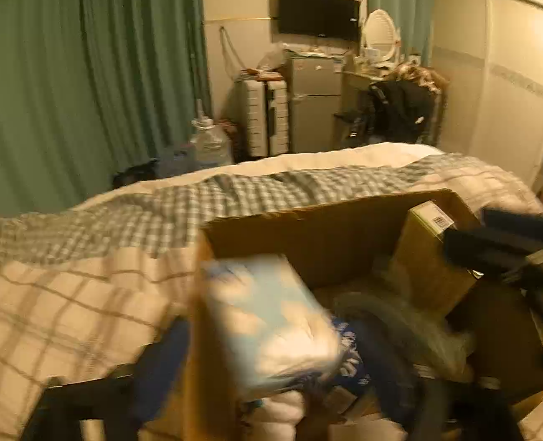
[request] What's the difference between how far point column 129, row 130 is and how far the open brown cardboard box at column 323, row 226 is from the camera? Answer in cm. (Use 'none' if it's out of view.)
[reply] 163.1
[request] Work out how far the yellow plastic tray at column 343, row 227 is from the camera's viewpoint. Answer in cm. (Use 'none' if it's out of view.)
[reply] none
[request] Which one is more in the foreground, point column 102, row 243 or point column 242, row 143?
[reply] point column 102, row 243
